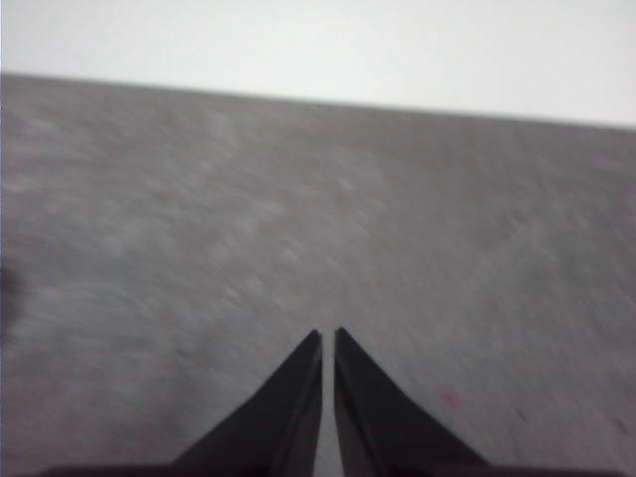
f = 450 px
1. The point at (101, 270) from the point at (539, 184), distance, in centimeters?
42.8 cm
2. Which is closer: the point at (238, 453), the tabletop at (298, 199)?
the point at (238, 453)
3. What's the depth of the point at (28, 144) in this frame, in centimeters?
51.7 cm
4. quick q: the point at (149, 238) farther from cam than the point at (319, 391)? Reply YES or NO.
YES
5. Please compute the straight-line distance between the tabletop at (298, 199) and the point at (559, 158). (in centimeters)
33.0 cm
